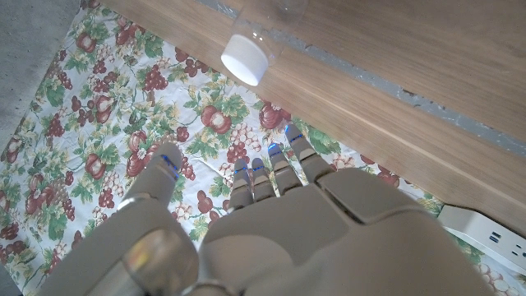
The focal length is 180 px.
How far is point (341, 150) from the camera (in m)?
0.445
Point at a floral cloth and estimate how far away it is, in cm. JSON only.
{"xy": [128, 97], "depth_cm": 58.5}
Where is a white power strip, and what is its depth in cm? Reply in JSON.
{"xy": [475, 233], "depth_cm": 32.8}
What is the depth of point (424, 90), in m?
0.169
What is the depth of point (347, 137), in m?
0.390
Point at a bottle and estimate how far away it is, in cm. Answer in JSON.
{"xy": [261, 50], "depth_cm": 14.3}
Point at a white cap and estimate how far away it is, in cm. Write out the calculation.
Pixel: (243, 57)
Edges: (225, 47), (265, 71)
Span in pixels = √((265 − 225)² + (71 − 47)²) = 47 px
Physical span ≈ 3.5 cm
Distance = focal length × physical span ÷ span in pixels = 180 × 3.5 ÷ 47 = 13.4 cm
